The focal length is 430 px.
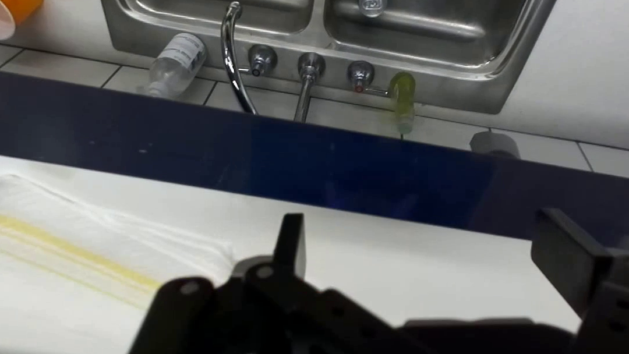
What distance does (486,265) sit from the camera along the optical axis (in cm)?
24.2

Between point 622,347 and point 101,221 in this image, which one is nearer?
point 622,347

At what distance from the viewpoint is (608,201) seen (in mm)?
257

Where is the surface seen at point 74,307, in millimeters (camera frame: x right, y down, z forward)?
(-175, 96, 321)

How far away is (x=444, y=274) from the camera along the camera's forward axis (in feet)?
0.825

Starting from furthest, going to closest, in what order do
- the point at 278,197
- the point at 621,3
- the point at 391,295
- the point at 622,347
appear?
the point at 621,3, the point at 391,295, the point at 278,197, the point at 622,347

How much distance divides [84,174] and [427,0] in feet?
2.749

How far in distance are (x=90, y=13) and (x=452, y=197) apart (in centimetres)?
88.0

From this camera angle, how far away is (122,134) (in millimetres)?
249

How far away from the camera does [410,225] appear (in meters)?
0.227

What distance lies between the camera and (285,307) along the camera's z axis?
3.83 inches

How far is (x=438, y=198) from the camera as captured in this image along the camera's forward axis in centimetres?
24.1

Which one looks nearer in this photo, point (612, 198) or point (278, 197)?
point (278, 197)

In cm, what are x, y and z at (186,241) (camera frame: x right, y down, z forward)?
(-7.5, 3.8, 25.5)

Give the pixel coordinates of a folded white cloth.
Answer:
[96, 237]

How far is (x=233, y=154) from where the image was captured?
0.817 ft

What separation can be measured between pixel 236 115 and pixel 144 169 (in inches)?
2.75

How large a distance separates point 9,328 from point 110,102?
22.2cm
